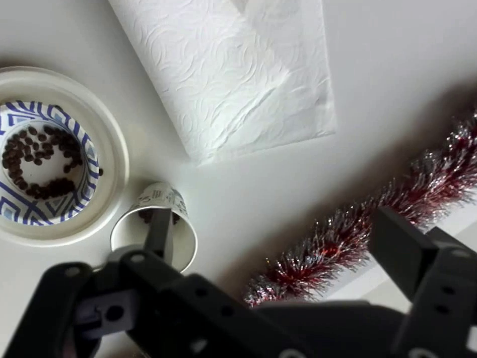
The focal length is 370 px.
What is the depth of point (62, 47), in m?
0.424
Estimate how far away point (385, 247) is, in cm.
14.8
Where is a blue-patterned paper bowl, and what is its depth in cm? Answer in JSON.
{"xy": [16, 115], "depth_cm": 42.6}
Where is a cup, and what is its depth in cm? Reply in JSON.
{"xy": [161, 197], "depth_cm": 42.0}
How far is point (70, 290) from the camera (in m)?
0.100
